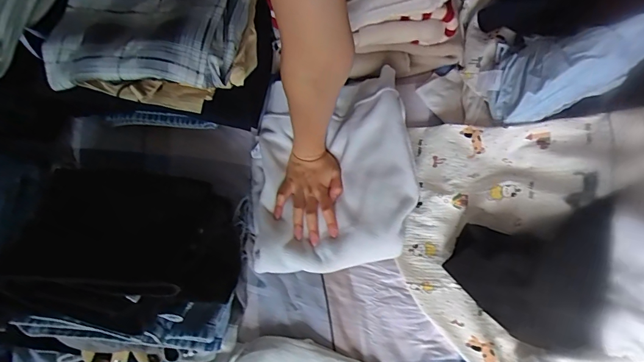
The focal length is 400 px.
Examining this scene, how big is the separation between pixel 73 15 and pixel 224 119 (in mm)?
257

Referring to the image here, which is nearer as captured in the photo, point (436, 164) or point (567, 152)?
point (567, 152)

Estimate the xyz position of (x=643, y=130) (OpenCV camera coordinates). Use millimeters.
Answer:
(374, -59, 470)

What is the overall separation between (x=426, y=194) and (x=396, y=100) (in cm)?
14.8

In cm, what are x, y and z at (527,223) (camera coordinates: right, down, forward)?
(27.0, 5.6, 53.0)

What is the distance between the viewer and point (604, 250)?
0.458 meters

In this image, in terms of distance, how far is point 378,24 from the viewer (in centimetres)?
60.9

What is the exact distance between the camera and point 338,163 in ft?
2.105

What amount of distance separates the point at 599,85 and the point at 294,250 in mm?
446

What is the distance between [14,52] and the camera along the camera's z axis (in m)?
0.555

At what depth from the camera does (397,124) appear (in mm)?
580

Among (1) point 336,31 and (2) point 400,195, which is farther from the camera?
(2) point 400,195

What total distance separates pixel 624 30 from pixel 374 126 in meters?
0.316

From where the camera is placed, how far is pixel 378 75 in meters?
0.642

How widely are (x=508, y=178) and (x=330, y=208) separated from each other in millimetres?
256

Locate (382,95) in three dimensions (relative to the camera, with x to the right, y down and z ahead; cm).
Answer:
(8.9, -12.6, 59.2)

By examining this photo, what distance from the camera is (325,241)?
1.992 ft

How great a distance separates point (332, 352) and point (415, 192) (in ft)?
0.824

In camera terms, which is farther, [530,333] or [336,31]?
[530,333]

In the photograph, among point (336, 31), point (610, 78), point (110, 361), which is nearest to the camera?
point (336, 31)

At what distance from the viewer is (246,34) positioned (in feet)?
1.841

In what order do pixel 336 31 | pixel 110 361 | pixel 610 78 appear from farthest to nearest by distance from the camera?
pixel 110 361
pixel 610 78
pixel 336 31

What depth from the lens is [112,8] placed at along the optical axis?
569 millimetres
